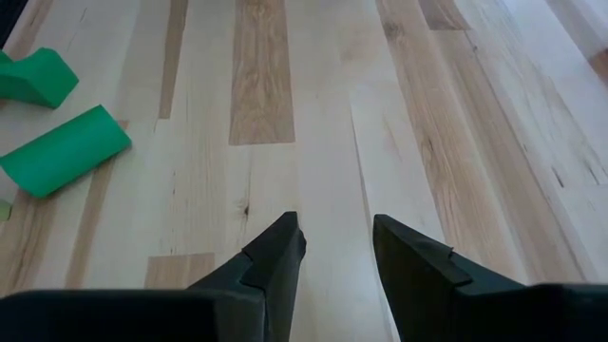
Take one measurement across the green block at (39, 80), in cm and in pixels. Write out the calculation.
True span ≈ 3.8 cm
Edge pixels: (39, 48), (39, 104)
Span in the image = 104 − 48 = 56 px
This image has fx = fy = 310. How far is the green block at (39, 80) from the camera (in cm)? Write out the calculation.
Distance = focal length × true span ÷ span in the image = 310 × 3.8 ÷ 56 = 21.0 cm
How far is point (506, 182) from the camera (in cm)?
20.9
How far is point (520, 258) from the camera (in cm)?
18.5
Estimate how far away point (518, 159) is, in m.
0.219
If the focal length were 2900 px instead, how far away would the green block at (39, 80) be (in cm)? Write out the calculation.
Distance = focal length × true span ÷ span in the image = 2900 × 3.8 ÷ 56 = 196.8 cm
